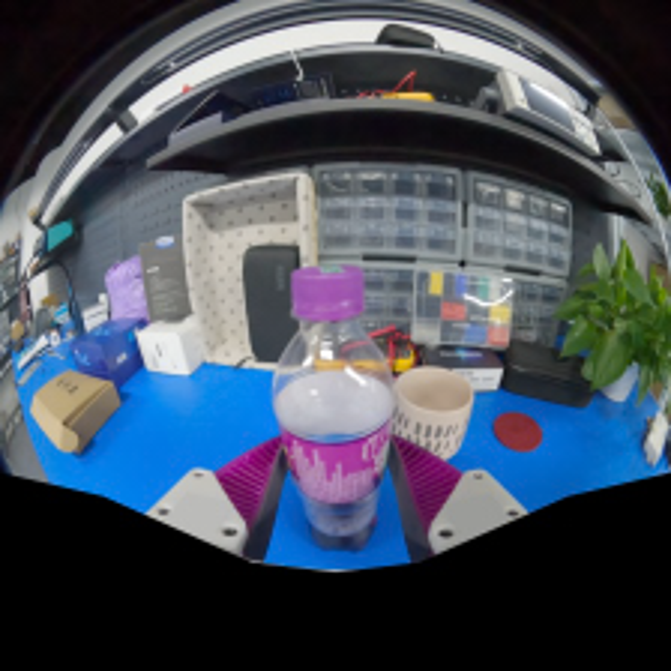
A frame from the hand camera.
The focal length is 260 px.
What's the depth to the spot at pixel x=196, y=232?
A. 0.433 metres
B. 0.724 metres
A
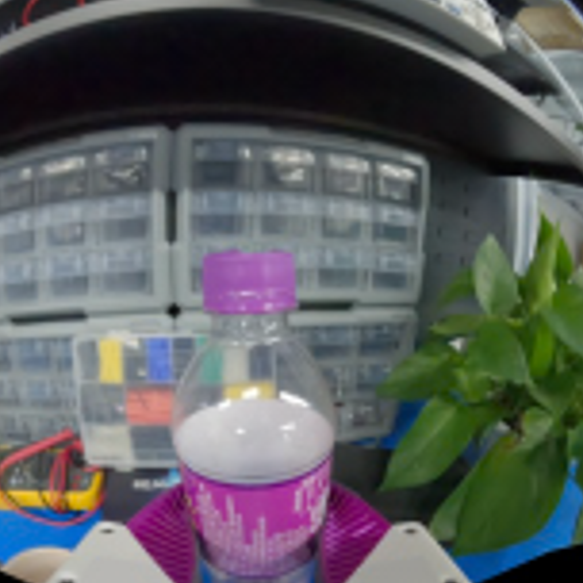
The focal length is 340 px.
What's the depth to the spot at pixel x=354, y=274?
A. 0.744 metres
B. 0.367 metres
B
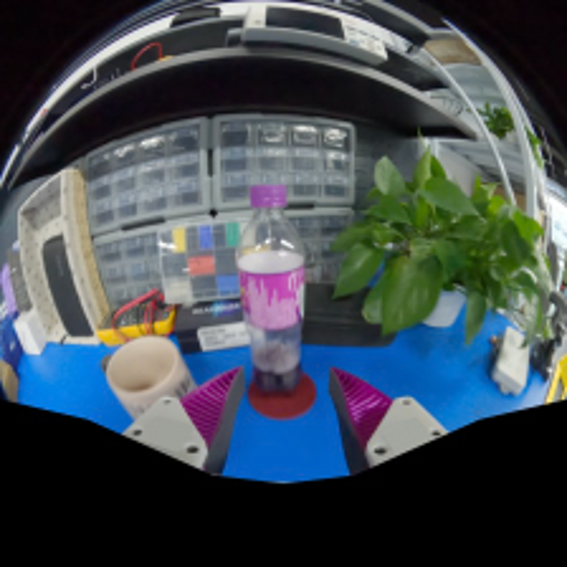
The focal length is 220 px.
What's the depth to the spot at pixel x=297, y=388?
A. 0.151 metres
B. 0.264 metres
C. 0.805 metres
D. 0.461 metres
B
